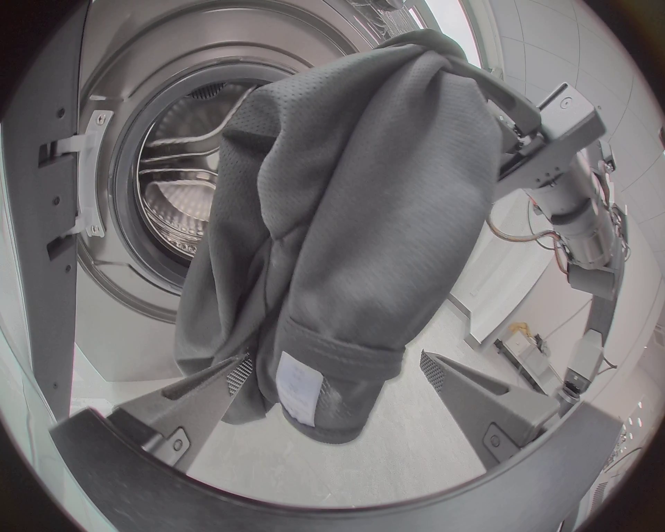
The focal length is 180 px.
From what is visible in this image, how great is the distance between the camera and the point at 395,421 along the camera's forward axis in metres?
0.499

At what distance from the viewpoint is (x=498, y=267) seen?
1679mm

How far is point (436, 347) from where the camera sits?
42.61 inches

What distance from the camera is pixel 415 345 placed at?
3.230ft

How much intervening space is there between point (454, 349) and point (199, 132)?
1.838m

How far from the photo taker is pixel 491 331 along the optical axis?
4.075 ft

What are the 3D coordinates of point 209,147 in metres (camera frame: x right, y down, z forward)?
(-0.279, -0.267, 0.313)

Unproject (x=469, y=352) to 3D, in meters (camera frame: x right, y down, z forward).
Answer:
(1.221, 0.775, 1.266)

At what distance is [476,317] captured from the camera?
5.352 feet

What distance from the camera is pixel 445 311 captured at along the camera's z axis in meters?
1.753

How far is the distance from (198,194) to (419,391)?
3.635 feet

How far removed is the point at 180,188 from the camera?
33.8 cm

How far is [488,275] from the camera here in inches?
72.80

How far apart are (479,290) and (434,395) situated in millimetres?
1911

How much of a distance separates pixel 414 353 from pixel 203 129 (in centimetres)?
127.4

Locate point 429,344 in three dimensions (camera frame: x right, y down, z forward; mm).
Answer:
(656, 536, 1066)

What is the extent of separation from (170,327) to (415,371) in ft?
3.253
